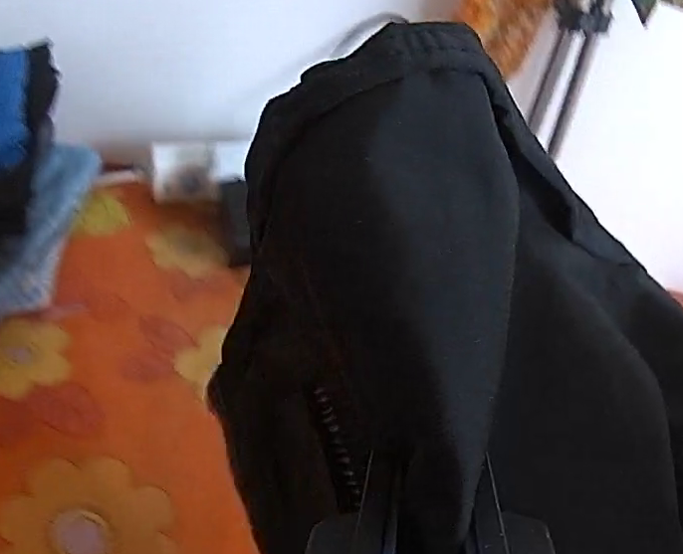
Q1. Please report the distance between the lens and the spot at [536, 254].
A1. Approximately 0.153 m.

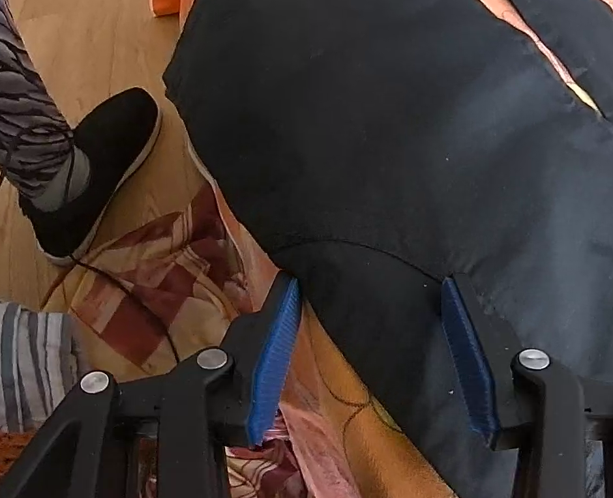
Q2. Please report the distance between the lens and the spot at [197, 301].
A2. Approximately 0.423 m.

